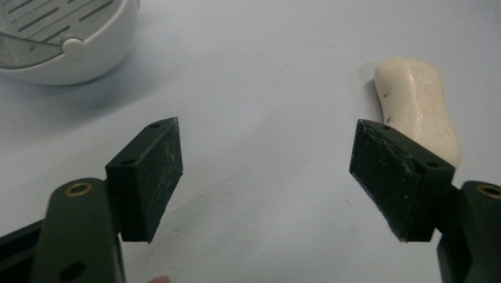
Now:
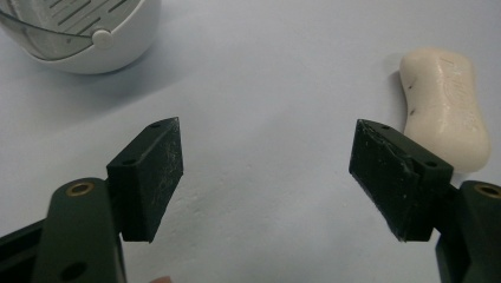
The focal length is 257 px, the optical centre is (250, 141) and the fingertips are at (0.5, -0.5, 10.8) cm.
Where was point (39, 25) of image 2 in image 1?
out of view
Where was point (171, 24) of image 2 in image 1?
[146, 33]
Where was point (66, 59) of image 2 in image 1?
[29, 68]
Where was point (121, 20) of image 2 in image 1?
[95, 29]
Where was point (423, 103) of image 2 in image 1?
[398, 111]
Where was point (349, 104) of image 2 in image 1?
[327, 112]
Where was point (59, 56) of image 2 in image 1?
[20, 64]
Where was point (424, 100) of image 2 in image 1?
[398, 108]
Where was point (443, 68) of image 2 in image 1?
[415, 78]
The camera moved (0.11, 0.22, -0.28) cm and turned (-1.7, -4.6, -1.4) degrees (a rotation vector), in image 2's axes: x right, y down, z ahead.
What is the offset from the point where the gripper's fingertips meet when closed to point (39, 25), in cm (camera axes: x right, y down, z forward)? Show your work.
In image 1: out of view, so can't triangulate
Depth: about 15.1 cm
Right of the camera = (x - centre x) * depth / focal length = (39 - 250) * 15.1 / 257 = -12.4 cm
Down from the camera = (y - centre y) * depth / focal length = (25 - 141) * 15.1 / 257 = -6.8 cm
Offset = (right, down, depth) - fingertips = (-12.4, -6.8, 15.1) - (0.5, -0.5, 10.8) = (-12.9, -6.3, 4.3) cm
If I closed now, would that point be between the fingertips? no
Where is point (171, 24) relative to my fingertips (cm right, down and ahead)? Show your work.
In image 1: (146, 33)
Lens distortion: small
Corrected for the turn = (146, 33) rotated by (1.7, 4.6, 1.4) degrees = (171, 25)
Disparity in y = 25 - 24 = 1 px, too small to triangulate
Depth: about 20.0 cm
Right of the camera = (x - centre x) * depth / focal length = (171 - 250) * 20.0 / 257 = -6.1 cm
Down from the camera = (y - centre y) * depth / focal length = (24 - 141) * 20.0 / 257 = -9.1 cm
Offset = (right, down, depth) - fingertips = (-6.1, -9.1, 20.0) - (0.5, -0.5, 10.8) = (-6.6, -8.6, 9.2) cm
If I closed now, would that point be between the fingertips? no
